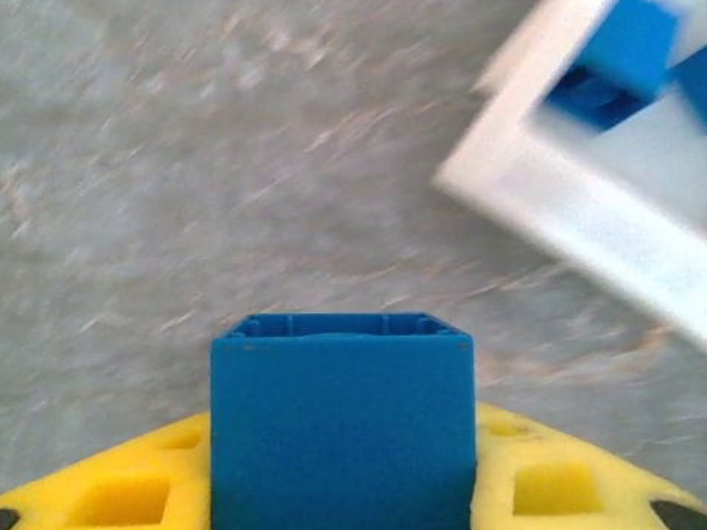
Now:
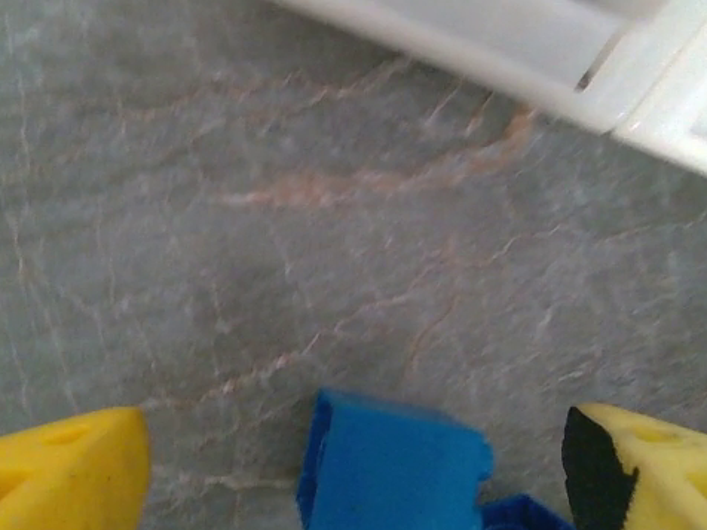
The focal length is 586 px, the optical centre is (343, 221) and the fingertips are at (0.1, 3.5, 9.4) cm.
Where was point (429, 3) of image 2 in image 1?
[619, 244]
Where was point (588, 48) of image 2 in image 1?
out of view
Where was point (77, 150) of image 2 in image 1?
[287, 301]
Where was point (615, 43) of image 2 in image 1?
out of view
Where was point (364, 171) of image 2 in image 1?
[522, 358]
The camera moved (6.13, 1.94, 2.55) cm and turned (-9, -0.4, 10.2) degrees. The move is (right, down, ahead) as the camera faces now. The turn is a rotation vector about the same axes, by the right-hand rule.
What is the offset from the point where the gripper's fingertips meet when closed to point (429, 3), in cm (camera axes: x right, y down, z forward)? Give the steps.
Match in image 1: (619, 244)
Lens distortion: small
Corrected for the turn = (619, 244) rotated by (9, 0.4, -10.2) degrees = (619, 101)
Disparity in x = 619 - 429 = 190 px
Pixels from centre = 619 - 343 = 276 px
Depth = (focal length * move right - pixels from centre * move ahead) / disparity = (586 * 6.13 - 276 * 2.55) / 190 = (3592.18 - 703.8) / 190 = 2888.38 / 190 = 15.2 cm
Right of the camera = (x - centre x) * depth / focal length = (429 - 343) * 15.2 / 586 = 2.2 cm
Down from the camera = (y - centre y) * depth / focal length = (3 - 221) * 15.2 / 586 = -5.7 cm
Offset = (right, down, depth) - fingertips = (2.2, -5.7, 15.2) - (0.1, 3.5, 9.4) = (2.1, -9.2, 5.8) cm
Between the fingers? no
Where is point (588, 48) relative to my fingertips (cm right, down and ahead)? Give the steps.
Match in image 1: out of view, so can't triangulate
Depth by eye ≈ 15.1 cm
Right of the camera = (x - centre x) * depth / focal length = (588 - 343) * 15.1 / 586 = 6.3 cm
Down from the camera = (y - centre y) * depth / focal length = (48 - 221) * 15.1 / 586 = -4.5 cm
Offset = (right, down, depth) - fingertips = (6.3, -4.5, 15.1) - (0.1, 3.5, 9.4) = (6.2, -8.0, 5.7) cm
Between the fingers? no
